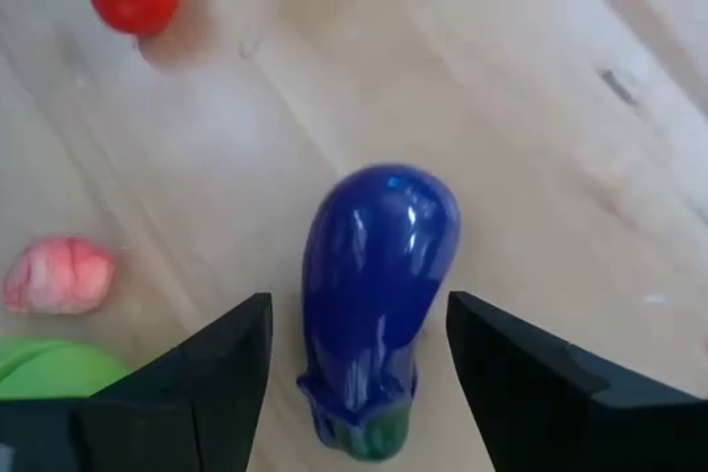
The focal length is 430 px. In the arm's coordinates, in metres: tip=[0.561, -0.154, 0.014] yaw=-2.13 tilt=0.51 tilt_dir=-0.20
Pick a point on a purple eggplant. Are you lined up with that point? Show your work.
Purple eggplant: at (376, 289)
Going straight down, the gripper lands at: (365, 310)
Gap right in the picture ≈ 0.003 m
Gap up in the picture ≈ 0.006 m
Picture right, in the arm's axes = (cos(yaw), sin(yaw)) = (cos(-2.13), sin(-2.13)) = (-0.531, -0.848)
Picture up, in the arm's axes = (-sin(yaw), cos(yaw)) = (0.848, -0.531)
Move = gap right × picture right + gap up × picture up = 0.003 × (-0.531, -0.848) + 0.006 × (0.848, -0.531) = (0.003, -0.006) m
New position = tip + move = (0.561, -0.154) + (0.003, -0.006) = (0.564, -0.160) m
Length of the move = √(0.003² + (-0.006)²) = 0.007 m
Lined up (within 0.02 m)? 0.007 < 0.02, so yes
